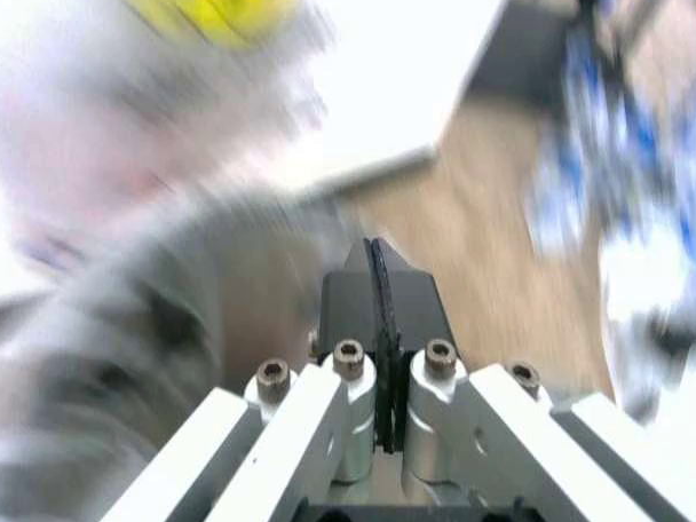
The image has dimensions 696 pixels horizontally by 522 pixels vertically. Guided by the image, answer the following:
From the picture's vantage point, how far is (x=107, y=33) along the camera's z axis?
0.253 metres

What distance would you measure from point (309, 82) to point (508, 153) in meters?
0.648

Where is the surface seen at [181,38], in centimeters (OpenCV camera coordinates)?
(-13.1, -13.1, 28.8)

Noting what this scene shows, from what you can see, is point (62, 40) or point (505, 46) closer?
point (62, 40)

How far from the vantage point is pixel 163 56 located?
286 millimetres

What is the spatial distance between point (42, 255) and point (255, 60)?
21.9 centimetres

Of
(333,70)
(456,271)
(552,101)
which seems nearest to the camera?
(333,70)

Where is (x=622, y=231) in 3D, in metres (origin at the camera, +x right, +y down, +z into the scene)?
(0.603, -0.048, 0.827)

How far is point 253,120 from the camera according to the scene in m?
0.393

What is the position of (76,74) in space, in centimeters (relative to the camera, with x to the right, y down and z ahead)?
(-19.1, -9.8, 25.4)

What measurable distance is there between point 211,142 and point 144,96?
0.261 feet

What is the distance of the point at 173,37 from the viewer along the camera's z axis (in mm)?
283

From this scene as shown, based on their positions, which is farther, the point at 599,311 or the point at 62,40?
the point at 599,311

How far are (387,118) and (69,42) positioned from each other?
1.674 ft

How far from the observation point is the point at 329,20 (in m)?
0.386

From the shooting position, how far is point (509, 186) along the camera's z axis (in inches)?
33.56

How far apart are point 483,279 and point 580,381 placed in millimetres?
215

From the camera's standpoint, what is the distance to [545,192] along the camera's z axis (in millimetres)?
833

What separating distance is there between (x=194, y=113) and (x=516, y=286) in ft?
2.054

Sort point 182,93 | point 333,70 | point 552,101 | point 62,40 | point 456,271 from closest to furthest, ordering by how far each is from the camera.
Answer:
1. point 62,40
2. point 182,93
3. point 333,70
4. point 456,271
5. point 552,101

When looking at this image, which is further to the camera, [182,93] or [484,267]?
[484,267]

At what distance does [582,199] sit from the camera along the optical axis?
0.842 m

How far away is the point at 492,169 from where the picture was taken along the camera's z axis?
2.822 ft
